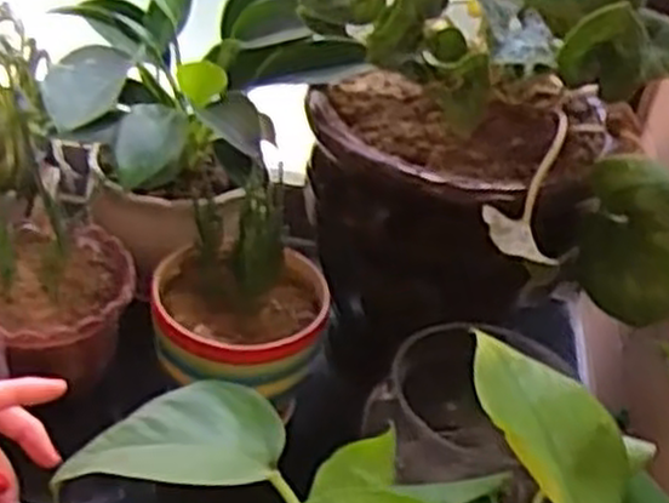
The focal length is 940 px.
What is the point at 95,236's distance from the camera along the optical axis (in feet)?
2.51

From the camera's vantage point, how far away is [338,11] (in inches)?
24.59

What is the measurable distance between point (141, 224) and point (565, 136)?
352 mm

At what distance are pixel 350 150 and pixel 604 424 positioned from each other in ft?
0.92

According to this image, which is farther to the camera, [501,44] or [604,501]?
[501,44]

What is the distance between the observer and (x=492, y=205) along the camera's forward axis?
0.65 m

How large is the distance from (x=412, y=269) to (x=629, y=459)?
260mm

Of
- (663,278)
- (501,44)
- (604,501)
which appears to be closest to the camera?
(604,501)

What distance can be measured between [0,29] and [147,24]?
119mm

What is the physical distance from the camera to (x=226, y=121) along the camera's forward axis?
2.384ft

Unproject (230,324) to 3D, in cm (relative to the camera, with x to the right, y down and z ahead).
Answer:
(-7.9, 5.5, 71.0)

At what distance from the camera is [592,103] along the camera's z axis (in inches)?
29.28

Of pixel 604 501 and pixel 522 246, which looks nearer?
pixel 604 501

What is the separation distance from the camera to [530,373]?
0.51 m

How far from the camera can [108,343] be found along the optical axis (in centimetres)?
74.1

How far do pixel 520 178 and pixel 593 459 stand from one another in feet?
0.85

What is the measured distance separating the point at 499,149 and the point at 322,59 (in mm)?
173

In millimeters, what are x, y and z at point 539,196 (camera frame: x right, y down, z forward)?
(144, -38, 672)

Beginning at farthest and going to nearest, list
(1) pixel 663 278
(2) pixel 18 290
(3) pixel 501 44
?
(2) pixel 18 290 > (1) pixel 663 278 > (3) pixel 501 44

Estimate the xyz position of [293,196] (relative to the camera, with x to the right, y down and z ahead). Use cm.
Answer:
(-4.2, -5.6, 96.1)

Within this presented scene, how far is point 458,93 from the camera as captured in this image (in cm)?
60.4

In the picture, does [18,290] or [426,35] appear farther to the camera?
[18,290]

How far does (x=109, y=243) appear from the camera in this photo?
76.4 centimetres
